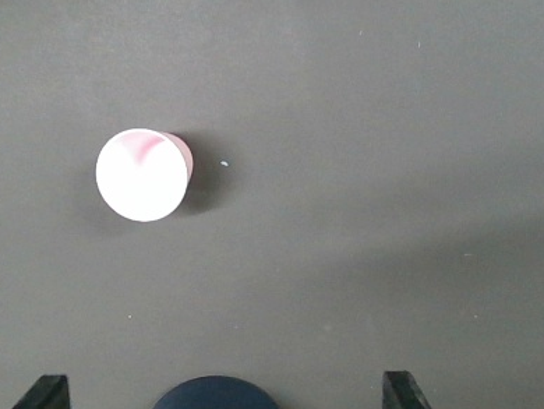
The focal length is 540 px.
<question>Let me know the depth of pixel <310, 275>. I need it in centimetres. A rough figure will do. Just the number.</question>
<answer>54</answer>
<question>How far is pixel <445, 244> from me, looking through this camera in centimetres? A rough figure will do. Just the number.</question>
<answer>53</answer>
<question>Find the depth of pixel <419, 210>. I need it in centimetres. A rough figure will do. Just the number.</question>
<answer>52</answer>
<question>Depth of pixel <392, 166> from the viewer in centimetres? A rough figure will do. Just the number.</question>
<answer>51</answer>
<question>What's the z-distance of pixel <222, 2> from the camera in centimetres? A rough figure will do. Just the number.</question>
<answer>49</answer>
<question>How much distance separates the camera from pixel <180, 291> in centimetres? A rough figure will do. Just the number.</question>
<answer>55</answer>
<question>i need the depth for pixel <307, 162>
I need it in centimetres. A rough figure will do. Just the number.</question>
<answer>51</answer>
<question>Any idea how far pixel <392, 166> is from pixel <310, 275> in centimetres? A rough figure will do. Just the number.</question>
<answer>13</answer>
